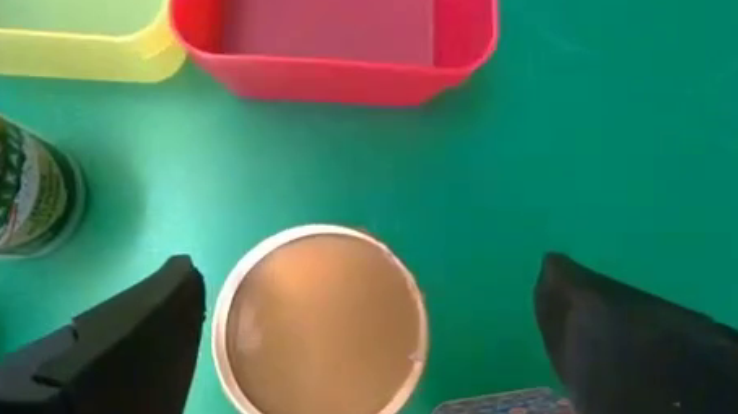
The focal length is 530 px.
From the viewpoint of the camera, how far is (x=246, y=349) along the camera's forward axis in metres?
0.14

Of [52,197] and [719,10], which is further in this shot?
[719,10]

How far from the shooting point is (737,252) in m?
0.29

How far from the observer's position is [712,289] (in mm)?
287

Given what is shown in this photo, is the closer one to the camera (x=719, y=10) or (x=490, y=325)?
(x=490, y=325)

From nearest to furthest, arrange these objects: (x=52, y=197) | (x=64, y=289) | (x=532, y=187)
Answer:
1. (x=52, y=197)
2. (x=64, y=289)
3. (x=532, y=187)

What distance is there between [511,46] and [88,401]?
27.3 centimetres

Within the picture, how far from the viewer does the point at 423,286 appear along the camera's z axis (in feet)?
0.86

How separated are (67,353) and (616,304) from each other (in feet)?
0.26

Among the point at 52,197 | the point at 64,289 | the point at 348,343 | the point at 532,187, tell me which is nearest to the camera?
the point at 348,343

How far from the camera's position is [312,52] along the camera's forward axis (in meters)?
0.26

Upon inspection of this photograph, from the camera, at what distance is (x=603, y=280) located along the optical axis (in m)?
0.10

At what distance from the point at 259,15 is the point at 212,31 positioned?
28 millimetres

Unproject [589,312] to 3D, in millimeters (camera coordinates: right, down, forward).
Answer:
(36, 17, 91)

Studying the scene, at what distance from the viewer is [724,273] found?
0.29m

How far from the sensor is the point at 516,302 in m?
0.27

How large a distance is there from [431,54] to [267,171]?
0.340 ft

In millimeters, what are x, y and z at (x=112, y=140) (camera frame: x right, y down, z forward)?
(-126, -33, 248)

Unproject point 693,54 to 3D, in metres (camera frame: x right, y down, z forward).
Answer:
(0.177, -0.084, 0.302)

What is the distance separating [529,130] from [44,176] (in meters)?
0.23

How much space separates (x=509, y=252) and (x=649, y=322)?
0.20 m

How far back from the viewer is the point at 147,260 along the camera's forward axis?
0.24 meters

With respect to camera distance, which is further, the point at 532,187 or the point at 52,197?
the point at 532,187
